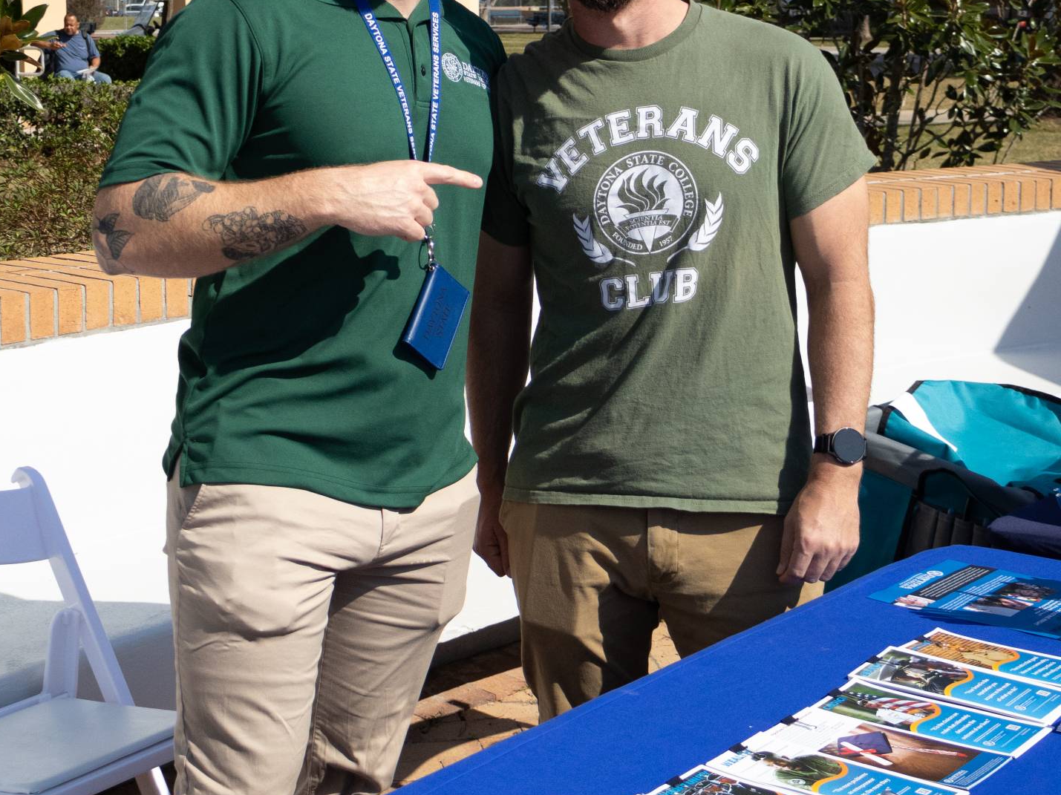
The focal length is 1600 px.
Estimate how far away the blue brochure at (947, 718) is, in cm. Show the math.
Opposite edges: (831, 692), (1034, 744)
Actual size: about 24.1 cm
Size in pixels = sqrt((1034 - 831)^2 + (744 - 692)^2) = 210 px
Distance = focal length * actual size / size in pixels = 1600 * 24.1 / 210 = 183.6 cm
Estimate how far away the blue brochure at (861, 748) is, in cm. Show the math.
Opposite edges: (774, 726), (998, 768)
Actual size: about 24.9 cm
Size in pixels = sqrt((998 - 774)^2 + (768 - 726)^2) = 228 px
Distance = focal length * actual size / size in pixels = 1600 * 24.9 / 228 = 174.7 cm
